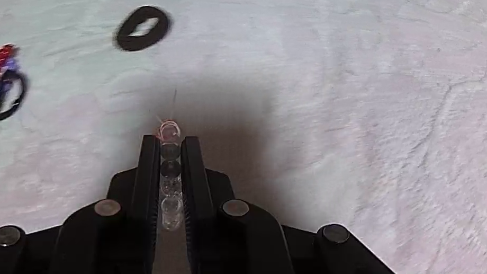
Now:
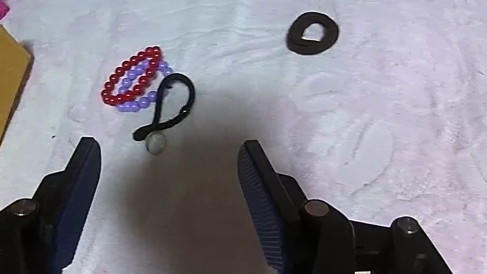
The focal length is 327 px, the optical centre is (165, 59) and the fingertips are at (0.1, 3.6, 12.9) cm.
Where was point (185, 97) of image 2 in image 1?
[18, 91]
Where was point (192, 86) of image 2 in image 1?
[25, 81]
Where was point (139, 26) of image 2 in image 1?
[12, 25]
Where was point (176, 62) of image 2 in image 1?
[22, 59]
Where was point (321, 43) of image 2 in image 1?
[144, 39]
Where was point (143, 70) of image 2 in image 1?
out of view
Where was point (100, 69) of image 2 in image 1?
out of view
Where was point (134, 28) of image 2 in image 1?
[8, 27]
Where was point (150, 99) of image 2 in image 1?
out of view
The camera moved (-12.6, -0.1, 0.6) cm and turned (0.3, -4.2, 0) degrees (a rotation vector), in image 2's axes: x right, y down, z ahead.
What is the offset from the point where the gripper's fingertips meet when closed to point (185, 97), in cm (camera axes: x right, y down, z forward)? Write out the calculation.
In image 1: (18, 91)
Lens distortion: too large to triangulate
Depth by eye ≈ 27.0 cm
Right of the camera = (x - centre x) × depth / focal length = (185 - 165) × 27.0 / 327 = 1.7 cm
Down from the camera = (y - centre y) × depth / focal length = (97 - 59) × 27.0 / 327 = 3.1 cm
From the fingertips = (right, down, depth) - fingertips = (1.7, 3.1, 27.0) - (0.1, 3.6, 12.9) = (1.6, -0.5, 14.1) cm
Between the fingers? no
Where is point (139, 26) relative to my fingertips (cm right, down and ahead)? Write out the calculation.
In image 1: (12, 25)
Lens distortion: too large to triangulate
Depth by eye ≈ 36.6 cm
Right of the camera = (x - centre x) × depth / focal length = (139 - 165) × 36.6 / 327 = -2.9 cm
Down from the camera = (y - centre y) × depth / focal length = (26 - 59) × 36.6 / 327 = -3.7 cm
From the fingertips = (right, down, depth) - fingertips = (-2.9, -3.7, 36.6) - (0.1, 3.6, 12.9) = (-3.0, -7.3, 23.7) cm
Between the fingers? no
